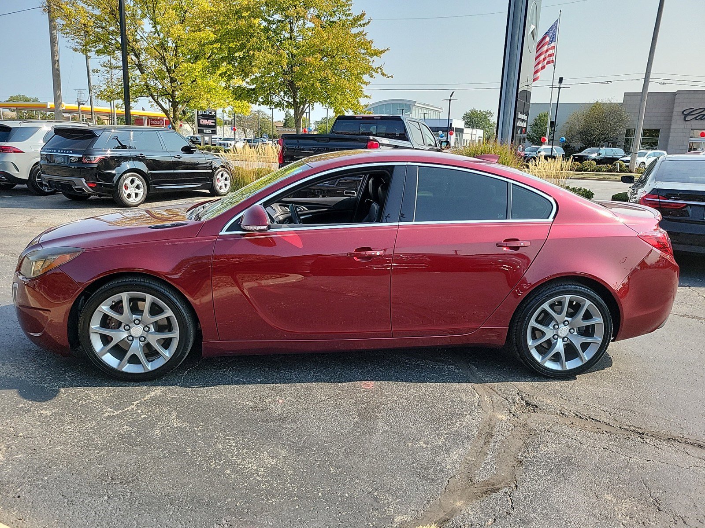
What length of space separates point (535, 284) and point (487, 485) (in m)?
1.57

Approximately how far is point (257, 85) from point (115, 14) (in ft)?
20.2

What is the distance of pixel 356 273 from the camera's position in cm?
355

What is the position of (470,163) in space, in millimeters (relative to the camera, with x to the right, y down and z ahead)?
(868, -739, 3881)

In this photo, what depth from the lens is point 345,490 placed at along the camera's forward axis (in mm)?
2578

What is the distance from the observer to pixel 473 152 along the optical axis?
13727 millimetres

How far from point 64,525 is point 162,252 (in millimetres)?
1689

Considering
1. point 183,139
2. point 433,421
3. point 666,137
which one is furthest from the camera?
point 666,137

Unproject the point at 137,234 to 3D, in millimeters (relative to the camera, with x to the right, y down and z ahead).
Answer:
(-1445, -197, 3559)

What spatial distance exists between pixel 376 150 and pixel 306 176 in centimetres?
70

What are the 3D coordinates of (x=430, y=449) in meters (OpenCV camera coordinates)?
(0.44, 1.04, 2.96)

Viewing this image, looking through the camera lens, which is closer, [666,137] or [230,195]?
[230,195]

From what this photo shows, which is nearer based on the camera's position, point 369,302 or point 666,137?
point 369,302

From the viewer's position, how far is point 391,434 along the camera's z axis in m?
3.11

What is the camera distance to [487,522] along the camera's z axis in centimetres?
240

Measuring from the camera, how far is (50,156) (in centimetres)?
1100

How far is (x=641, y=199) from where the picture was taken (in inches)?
285

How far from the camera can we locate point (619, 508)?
253 centimetres

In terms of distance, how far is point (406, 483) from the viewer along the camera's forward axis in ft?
8.70

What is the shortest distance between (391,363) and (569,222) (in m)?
1.68

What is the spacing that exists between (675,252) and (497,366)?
15.6 feet

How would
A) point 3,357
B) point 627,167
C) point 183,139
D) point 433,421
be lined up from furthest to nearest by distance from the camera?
point 627,167 > point 183,139 > point 3,357 > point 433,421

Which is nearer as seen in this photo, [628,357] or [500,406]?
[500,406]
